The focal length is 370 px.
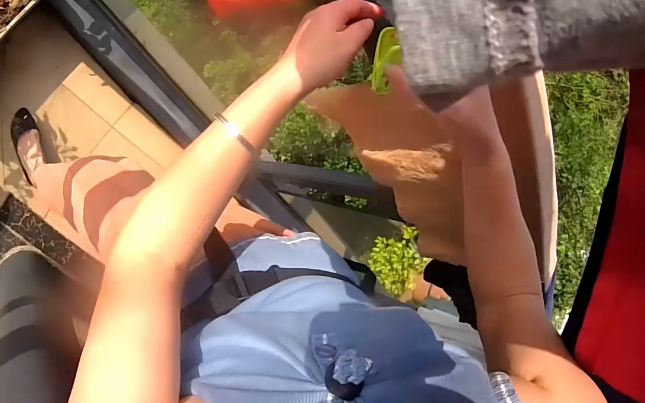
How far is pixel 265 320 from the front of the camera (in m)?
0.274

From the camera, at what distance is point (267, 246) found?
1.373 feet

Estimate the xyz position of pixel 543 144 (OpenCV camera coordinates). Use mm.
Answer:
(269, -70, 381)

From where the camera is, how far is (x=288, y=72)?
287mm

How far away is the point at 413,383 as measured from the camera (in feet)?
0.678

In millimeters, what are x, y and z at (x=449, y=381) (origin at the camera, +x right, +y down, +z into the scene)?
(84, 116, 206)

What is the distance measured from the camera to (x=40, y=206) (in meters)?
0.794

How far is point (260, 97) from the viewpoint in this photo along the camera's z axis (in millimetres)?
288

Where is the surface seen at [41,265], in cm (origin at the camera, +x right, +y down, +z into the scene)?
(-77.8, 17.7, 77.8)

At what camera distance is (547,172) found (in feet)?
1.351

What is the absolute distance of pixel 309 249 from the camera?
0.445m

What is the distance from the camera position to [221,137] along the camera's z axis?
28.3 centimetres
